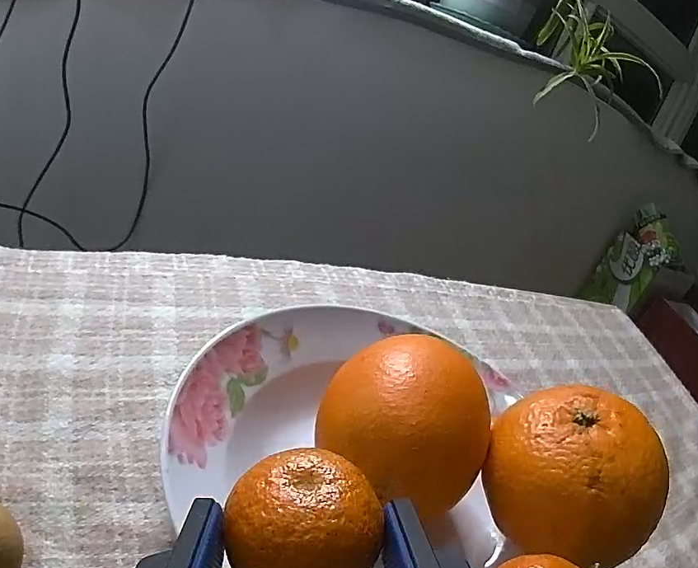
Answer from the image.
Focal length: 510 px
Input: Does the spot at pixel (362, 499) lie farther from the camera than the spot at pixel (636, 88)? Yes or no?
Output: No.
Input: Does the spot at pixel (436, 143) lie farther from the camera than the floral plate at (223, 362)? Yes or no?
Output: Yes.
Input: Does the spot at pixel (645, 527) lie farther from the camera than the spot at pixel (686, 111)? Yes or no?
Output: No.
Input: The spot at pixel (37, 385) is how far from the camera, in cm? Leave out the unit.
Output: 18.3
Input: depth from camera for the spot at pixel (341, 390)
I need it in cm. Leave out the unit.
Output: 16.7
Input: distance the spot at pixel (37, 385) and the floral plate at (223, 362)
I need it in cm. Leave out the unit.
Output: 8.4
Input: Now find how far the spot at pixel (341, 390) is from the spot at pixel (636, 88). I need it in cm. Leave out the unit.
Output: 204.7
